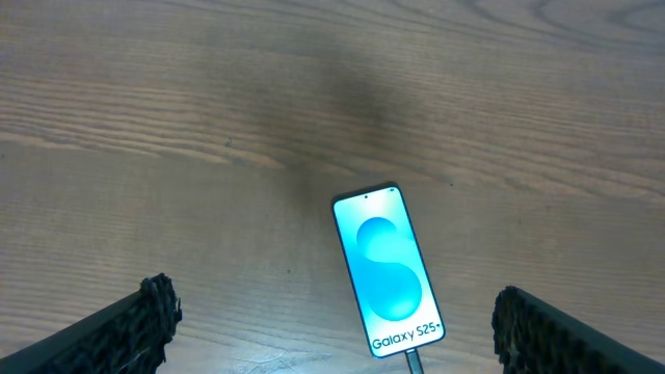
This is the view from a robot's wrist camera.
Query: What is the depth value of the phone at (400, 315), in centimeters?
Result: Estimated at 32.3 cm.
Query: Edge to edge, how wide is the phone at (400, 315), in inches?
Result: Probably around 2.9 in.
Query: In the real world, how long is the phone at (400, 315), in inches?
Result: 6.4 in or so.
